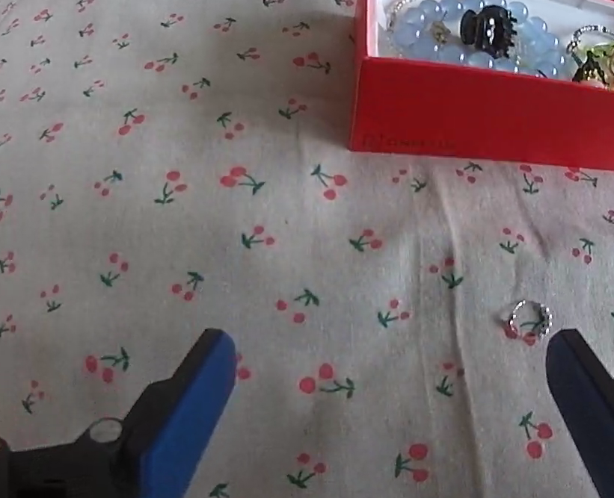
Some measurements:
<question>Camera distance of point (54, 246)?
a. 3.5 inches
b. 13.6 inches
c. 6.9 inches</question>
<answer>c.</answer>
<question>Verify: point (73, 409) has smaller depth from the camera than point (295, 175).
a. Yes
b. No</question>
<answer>a.</answer>
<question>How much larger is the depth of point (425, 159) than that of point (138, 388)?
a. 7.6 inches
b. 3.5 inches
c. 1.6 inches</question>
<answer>c.</answer>
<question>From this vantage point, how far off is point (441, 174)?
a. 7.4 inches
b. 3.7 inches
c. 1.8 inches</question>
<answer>a.</answer>
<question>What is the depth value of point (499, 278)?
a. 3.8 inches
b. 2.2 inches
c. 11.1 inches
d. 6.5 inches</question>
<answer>d.</answer>
